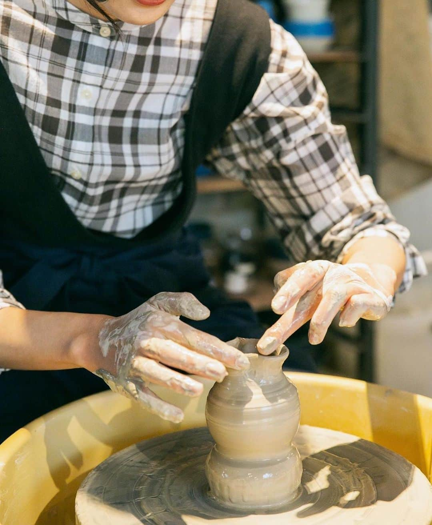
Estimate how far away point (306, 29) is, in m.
2.07
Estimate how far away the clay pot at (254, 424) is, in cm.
78.7
